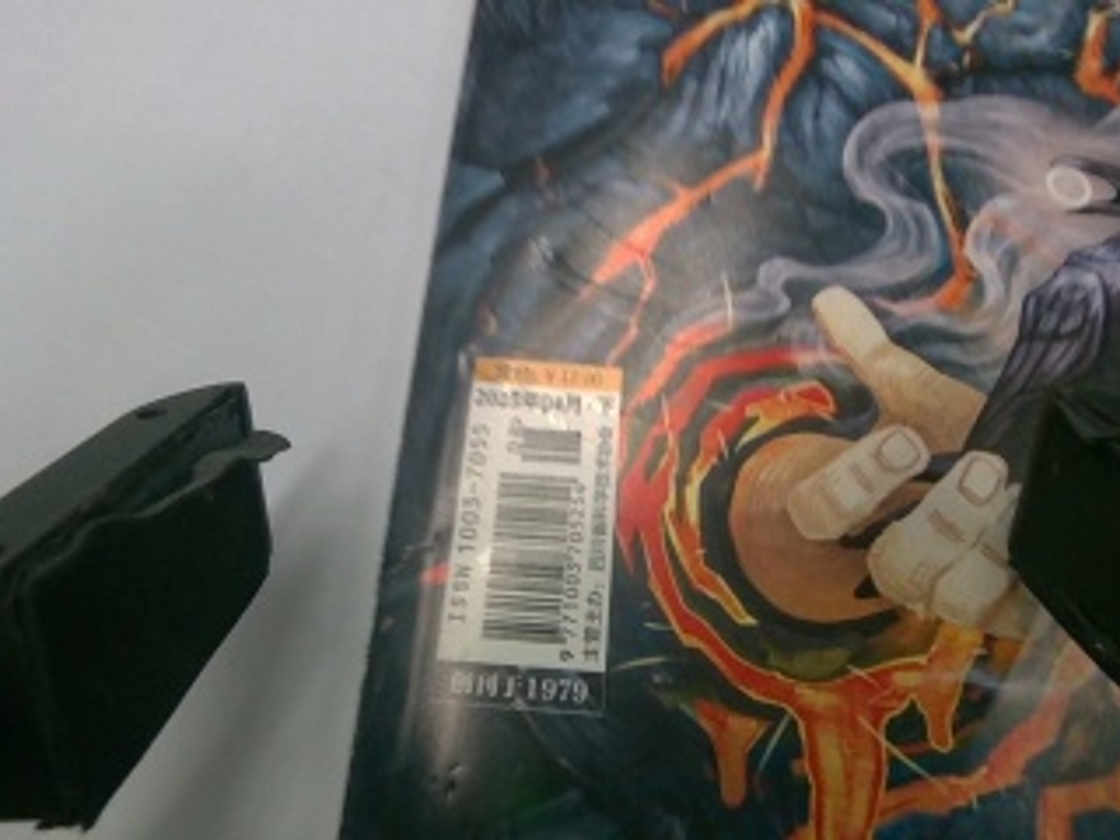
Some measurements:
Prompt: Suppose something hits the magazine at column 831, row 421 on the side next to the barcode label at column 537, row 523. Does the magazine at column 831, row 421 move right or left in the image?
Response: Right.

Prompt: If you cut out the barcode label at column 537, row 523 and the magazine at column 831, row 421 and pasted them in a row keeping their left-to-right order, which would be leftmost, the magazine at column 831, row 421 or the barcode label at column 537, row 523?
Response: The barcode label.

